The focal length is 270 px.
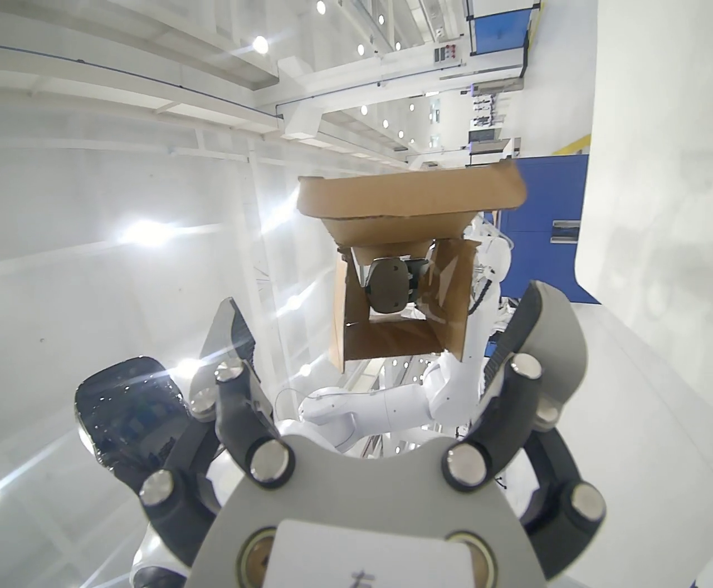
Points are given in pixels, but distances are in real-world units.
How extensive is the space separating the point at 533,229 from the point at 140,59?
4.381 m

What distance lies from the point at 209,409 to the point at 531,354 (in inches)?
3.92

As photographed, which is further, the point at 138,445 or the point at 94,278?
the point at 94,278

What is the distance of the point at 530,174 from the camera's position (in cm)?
111.9

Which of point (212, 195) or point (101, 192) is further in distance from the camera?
point (212, 195)

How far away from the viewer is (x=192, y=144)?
362.7cm

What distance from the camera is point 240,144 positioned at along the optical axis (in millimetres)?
4206

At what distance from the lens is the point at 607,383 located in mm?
1712

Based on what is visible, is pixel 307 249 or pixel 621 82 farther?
pixel 307 249

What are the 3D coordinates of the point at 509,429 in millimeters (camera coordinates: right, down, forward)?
(36, 38, 66)

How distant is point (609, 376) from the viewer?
169.8 cm

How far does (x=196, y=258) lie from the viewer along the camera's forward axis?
12.590ft

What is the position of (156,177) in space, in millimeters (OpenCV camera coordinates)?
(-2794, -1374, 3337)

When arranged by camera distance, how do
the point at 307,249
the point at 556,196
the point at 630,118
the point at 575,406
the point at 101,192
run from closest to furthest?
1. the point at 630,118
2. the point at 556,196
3. the point at 575,406
4. the point at 101,192
5. the point at 307,249

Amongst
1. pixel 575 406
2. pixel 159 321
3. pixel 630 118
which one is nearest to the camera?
pixel 630 118

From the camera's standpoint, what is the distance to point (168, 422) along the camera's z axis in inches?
17.55

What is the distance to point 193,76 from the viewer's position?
3296mm

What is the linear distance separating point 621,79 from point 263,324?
192.89 inches

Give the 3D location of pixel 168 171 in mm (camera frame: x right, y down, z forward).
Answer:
(-2714, -1506, 3451)

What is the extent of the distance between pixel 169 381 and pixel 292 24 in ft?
19.094

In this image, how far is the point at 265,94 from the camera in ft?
14.641

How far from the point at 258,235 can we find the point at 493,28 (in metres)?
5.090

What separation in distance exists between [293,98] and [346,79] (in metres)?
0.960
